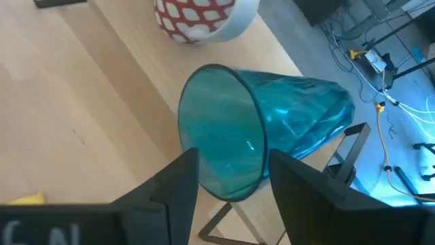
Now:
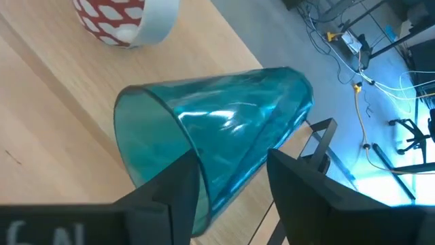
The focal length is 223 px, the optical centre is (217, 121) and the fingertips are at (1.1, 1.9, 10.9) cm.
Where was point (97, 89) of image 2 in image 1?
[168, 78]
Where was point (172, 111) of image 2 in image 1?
[255, 96]
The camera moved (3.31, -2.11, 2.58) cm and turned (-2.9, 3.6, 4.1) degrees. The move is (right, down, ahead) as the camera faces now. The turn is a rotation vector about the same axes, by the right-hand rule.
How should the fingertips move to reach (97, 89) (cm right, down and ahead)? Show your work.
In image 1: (168, 78)
Lens distortion: small
Corrected for the turn = (168, 78) rotated by (2.9, -3.6, -4.1) degrees = (149, 70)
Disparity in x = 149 - 97 = 52 px
Pixels from centre = 149 - 217 = -68 px
Depth = (focal length × move right - pixels from centre × move ahead) / disparity = (223 × 3.31 - (-68) × 2.58) / 52 = (738.13 - (-175.44)) / 52 = 913.57 / 52 = 17.6 cm
Right of the camera = (x - centre x) × depth / focal length = (97 - 217) × 17.6 / 223 = -9.5 cm
Down from the camera = (y - centre y) × depth / focal length = (89 - 121) × 17.6 / 223 = -2.5 cm
From the fingertips = (right, down, depth) - fingertips = (-9.5, -2.5, 17.6) - (1.1, 1.9, 10.9) = (-10.6, -4.4, 6.7) cm
If I closed now, would that point be between the fingertips? no
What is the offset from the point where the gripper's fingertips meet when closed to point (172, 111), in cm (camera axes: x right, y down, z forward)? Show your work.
In image 1: (255, 96)
Lens distortion: small
Corrected for the turn = (255, 96) rotated by (2.9, -3.6, -4.1) degrees = (239, 83)
Disparity in x = 239 - 172 = 67 px
Pixels from centre = 239 - 217 = 22 px
Depth = (focal length × move right - pixels from centre × move ahead) / disparity = (223 × 3.31 - 22 × 2.58) / 67 = (738.13 - 56.76) / 67 = 681.37 / 67 = 10.2 cm
Right of the camera = (x - centre x) × depth / focal length = (172 - 217) × 10.2 / 223 = -2.1 cm
Down from the camera = (y - centre y) × depth / focal length = (111 - 121) × 10.2 / 223 = -0.5 cm
From the fingertips = (right, down, depth) - fingertips = (-2.1, -0.5, 10.2) - (1.1, 1.9, 10.9) = (-3.2, -2.4, -0.7) cm
If I closed now, would that point be between the fingertips? no
